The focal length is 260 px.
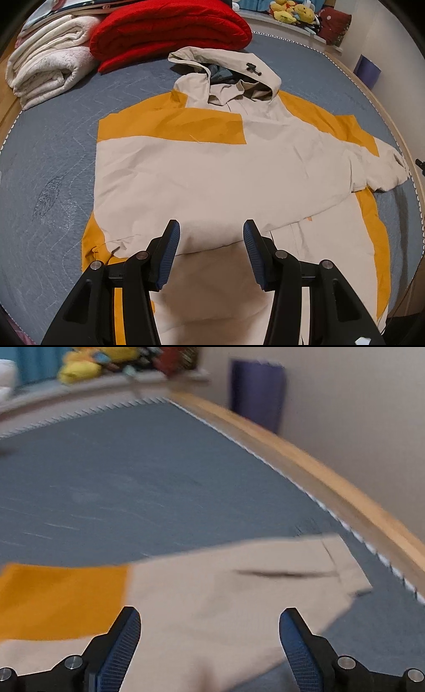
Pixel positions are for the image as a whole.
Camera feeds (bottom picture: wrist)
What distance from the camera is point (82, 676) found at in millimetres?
64

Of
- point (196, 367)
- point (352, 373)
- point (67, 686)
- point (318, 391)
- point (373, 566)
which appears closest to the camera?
point (67, 686)

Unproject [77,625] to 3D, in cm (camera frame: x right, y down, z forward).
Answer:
(-15.4, 11.8, 24.6)

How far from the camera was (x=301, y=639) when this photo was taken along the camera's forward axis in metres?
0.09

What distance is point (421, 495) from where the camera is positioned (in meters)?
0.58

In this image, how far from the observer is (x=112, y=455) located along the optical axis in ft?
1.93

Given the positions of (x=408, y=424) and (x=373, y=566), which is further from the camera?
(x=408, y=424)

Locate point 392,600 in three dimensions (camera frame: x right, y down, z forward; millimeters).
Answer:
(264, 111, 296)

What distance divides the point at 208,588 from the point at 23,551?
303mm

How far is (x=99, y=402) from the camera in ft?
2.96

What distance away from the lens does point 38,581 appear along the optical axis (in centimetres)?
27.1

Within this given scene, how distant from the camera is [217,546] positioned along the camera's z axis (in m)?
0.36

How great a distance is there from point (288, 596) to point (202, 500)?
0.23 m

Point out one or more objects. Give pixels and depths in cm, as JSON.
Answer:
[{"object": "wooden bed rail", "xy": [396, 526], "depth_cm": 36.6}, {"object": "outstretched sleeve", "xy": [228, 593], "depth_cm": 29.1}]

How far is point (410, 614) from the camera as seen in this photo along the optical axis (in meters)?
0.28

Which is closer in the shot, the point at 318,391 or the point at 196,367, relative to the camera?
the point at 318,391

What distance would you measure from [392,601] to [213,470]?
1.369 ft

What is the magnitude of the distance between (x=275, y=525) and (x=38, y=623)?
36.7cm
